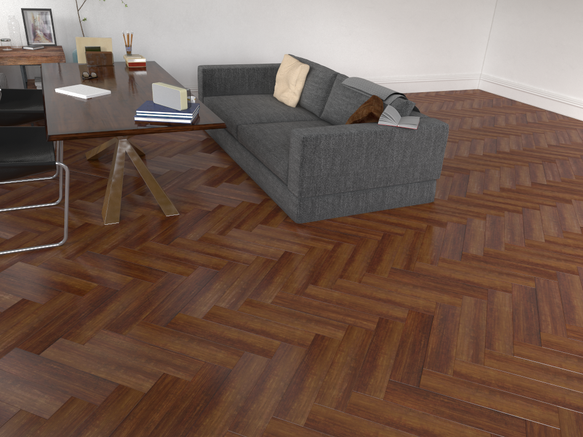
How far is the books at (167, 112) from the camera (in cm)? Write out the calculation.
Opposite edges: (136, 115), (198, 110)
Real span ≈ 39.4 cm
Apparent span = sqrt((198 - 136)^2 + (115 - 110)^2) = 62 px
Focal length ≈ 500 px
Distance = focal length * real span / apparent span = 500 * 39.4 / 62 = 317.7 cm
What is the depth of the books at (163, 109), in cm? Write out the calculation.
Opposite edges: (139, 107), (198, 109)
Real span ≈ 37.5 cm
Apparent span = sqrt((198 - 139)^2 + (109 - 107)^2) = 59 px
Distance = focal length * real span / apparent span = 500 * 37.5 / 59 = 317.8 cm
